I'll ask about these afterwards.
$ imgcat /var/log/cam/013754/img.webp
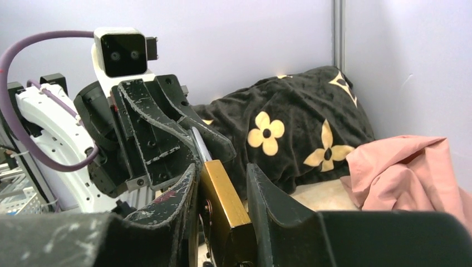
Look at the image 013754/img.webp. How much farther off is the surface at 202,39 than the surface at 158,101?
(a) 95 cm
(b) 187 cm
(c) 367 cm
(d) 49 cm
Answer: (d) 49 cm
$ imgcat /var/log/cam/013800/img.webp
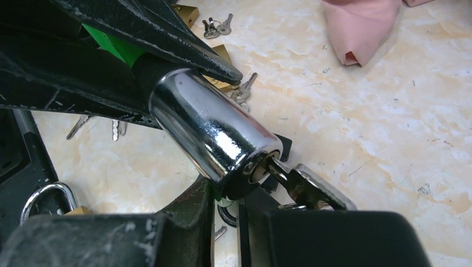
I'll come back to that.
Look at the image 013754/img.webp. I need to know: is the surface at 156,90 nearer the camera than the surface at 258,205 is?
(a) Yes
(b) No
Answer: (b) No
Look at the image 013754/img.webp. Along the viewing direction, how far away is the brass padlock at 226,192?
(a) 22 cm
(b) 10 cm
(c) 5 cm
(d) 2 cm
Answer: (b) 10 cm
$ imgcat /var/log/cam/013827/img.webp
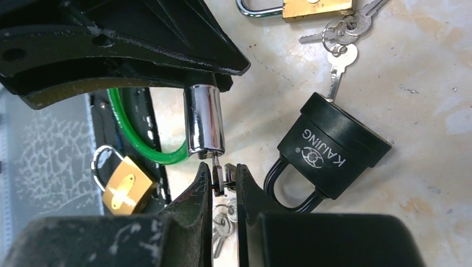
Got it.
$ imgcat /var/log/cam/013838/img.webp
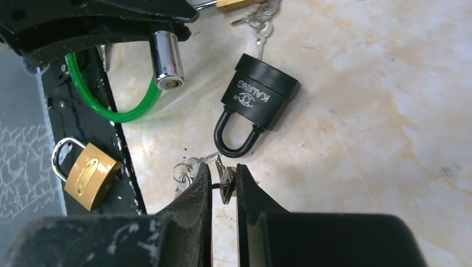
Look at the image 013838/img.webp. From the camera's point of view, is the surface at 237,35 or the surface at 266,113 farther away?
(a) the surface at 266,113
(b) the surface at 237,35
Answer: (b) the surface at 237,35
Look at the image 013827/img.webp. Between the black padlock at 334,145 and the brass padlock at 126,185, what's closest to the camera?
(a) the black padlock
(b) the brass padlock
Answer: (a) the black padlock
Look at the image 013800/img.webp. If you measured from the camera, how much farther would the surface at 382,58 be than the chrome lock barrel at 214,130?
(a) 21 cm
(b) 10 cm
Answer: (a) 21 cm
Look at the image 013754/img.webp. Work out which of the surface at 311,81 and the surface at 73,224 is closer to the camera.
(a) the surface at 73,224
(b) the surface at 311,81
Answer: (a) the surface at 73,224
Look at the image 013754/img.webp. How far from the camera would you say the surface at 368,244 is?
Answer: 3 cm
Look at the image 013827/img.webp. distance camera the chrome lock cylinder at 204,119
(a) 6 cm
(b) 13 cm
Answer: (b) 13 cm
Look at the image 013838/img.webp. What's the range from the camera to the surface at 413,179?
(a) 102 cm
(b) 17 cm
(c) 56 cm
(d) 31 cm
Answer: (b) 17 cm
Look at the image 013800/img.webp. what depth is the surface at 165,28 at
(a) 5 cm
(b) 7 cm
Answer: (b) 7 cm
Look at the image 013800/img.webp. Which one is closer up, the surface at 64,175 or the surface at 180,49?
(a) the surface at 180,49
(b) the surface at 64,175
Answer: (a) the surface at 180,49
